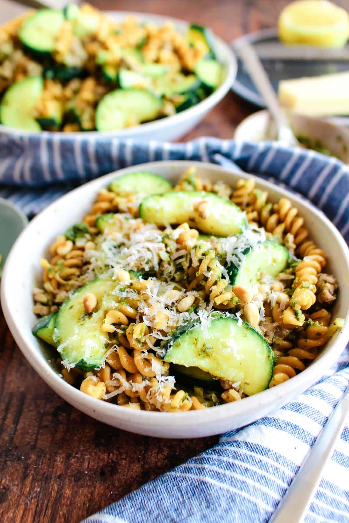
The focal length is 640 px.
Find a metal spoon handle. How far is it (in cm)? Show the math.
Location: (267, 92)
Endpoints: (244, 46), (293, 144)
Size in pixels = √((293 − 244)² + (144 − 46)²) = 110 px
Real size ≈ 9.1 cm
Distance from the camera = focal length × real size / size in pixels = 640 × 9.1 / 110 = 52.9 cm
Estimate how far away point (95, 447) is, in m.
0.30
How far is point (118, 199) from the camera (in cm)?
36.7
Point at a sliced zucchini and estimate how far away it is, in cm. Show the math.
Location: (223, 351)
Endpoints: (173, 336), (272, 367)
Size in pixels = √((272 − 173)² + (367 − 336)²) = 104 px
Real size ≈ 4.6 cm
Distance from the camera = focal length × real size / size in pixels = 640 × 4.6 / 104 = 28.3 cm
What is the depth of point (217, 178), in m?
0.39
